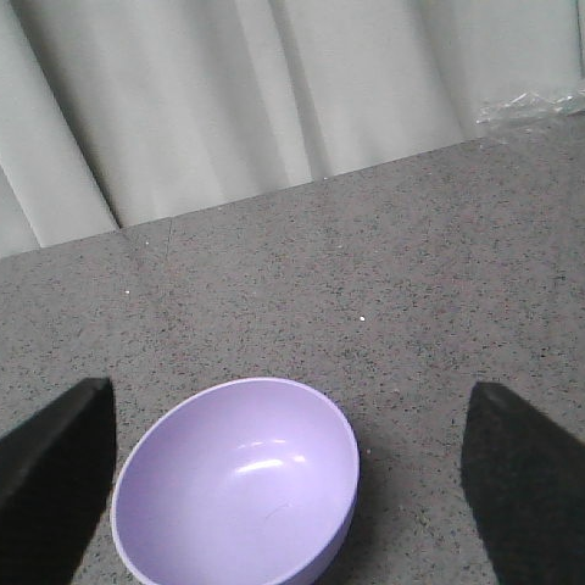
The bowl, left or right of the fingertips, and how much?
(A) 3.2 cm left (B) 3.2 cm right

(A) 3.2 cm left

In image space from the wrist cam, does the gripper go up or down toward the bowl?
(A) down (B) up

(A) down

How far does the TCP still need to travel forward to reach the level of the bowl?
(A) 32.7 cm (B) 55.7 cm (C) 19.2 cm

(C) 19.2 cm

